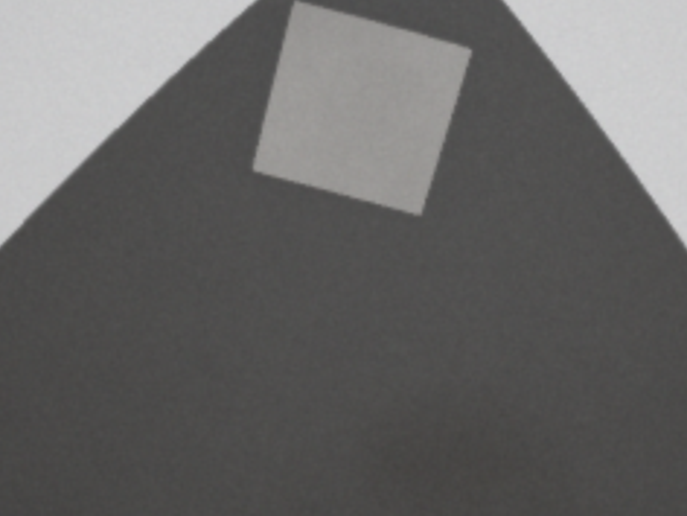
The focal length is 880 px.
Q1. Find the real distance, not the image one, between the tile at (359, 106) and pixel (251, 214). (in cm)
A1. ~6.7 centimeters.

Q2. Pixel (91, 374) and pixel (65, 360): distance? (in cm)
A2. ~1.5 centimeters.

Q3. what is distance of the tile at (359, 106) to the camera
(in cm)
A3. ~35.4 centimeters.

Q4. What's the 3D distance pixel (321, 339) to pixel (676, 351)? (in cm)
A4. ~16.6 centimeters.

